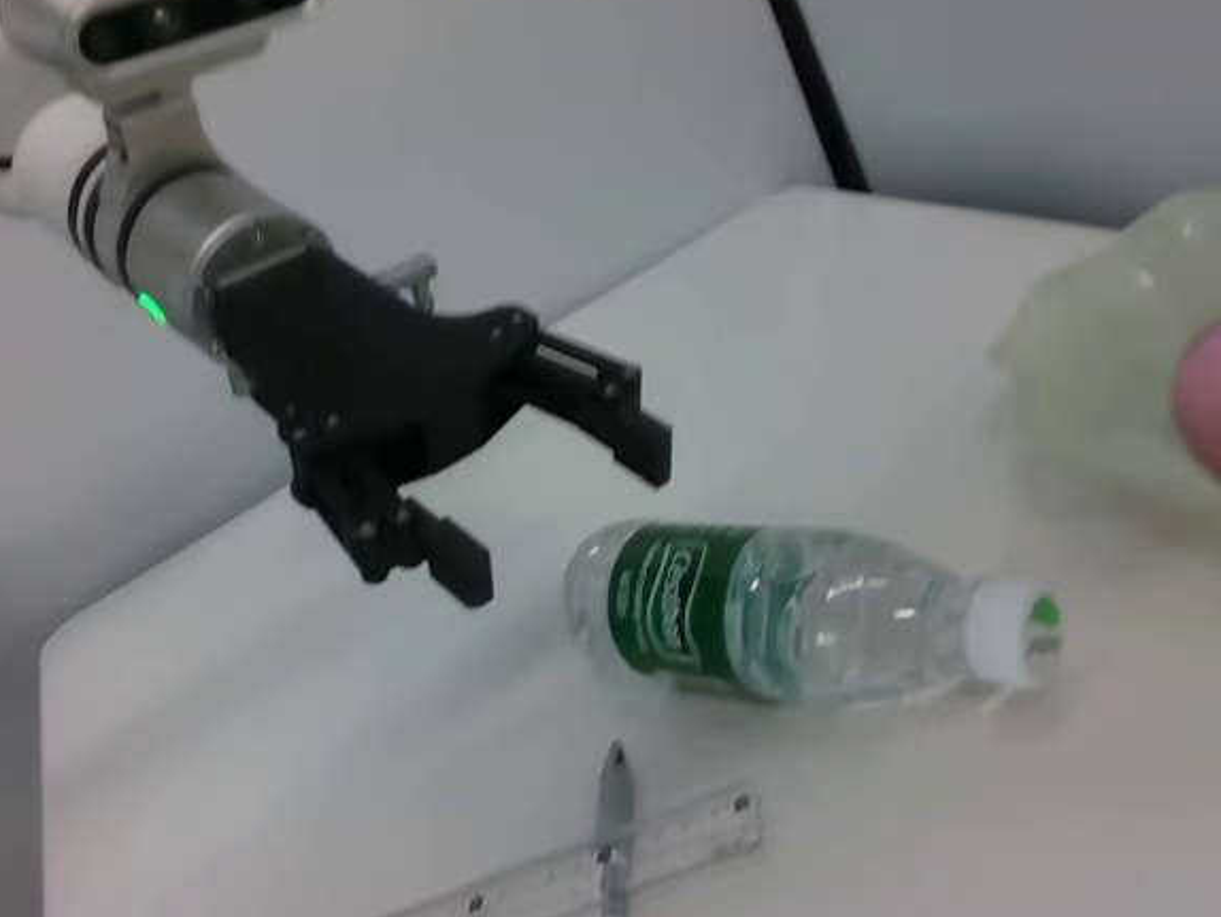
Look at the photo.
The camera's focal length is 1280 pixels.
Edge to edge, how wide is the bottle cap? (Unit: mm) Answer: 28
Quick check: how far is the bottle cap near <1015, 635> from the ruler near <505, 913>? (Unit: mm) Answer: 186
